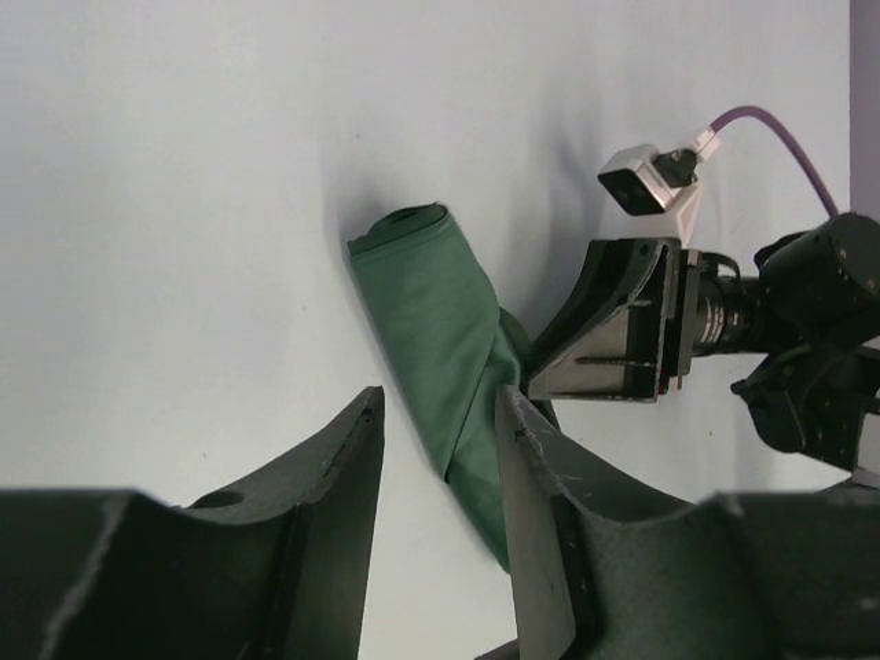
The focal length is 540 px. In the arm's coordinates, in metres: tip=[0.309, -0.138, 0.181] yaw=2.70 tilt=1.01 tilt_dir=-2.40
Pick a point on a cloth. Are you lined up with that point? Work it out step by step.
Cloth: pixel (454, 347)
Where the gripper would land, going straight down: (282, 373)
Error right in the image: about 0.094 m
Error up in the image: about 0.014 m
Image right, in the arm's axes = (cos(yaw), sin(yaw)) = (cos(2.70), sin(2.70)) = (-0.904, 0.427)
Image up, in the arm's axes = (-sin(yaw), cos(yaw)) = (-0.427, -0.904)
Move = error right * image right + error up * image up = 0.094 * (-0.904, 0.427) + 0.014 * (-0.427, -0.904) = (-0.091, 0.027) m
Target = tip + move = (0.309, -0.138) + (-0.091, 0.027) = (0.218, -0.111) m
Distance to move = sqrt((-0.091)^2 + 0.027^2) = 0.095 m
Lined up (within 0.02 m)? 0.095 >= 0.02, so no
